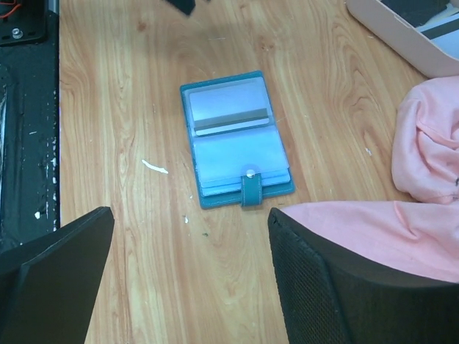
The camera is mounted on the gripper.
Q: How far forward, along the gripper's axis, is the small white scrap near <150, 166> from the tips of the jaws?
[a] 68.1 centimetres
[b] 15.8 centimetres
[c] 32.8 centimetres
A: b
Q: What's the z-distance of the pink cloth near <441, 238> from the camera?
[a] 13.8 centimetres
[b] 28.8 centimetres
A: b
Q: Quick one: lateral offset from the jaws to the card holder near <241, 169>?
[a] right by 5.1 centimetres
[b] left by 5.1 centimetres
A: a
Q: Would you need to slide right to line up with the small white scrap near <150, 166>?
[a] Yes
[b] No
A: b
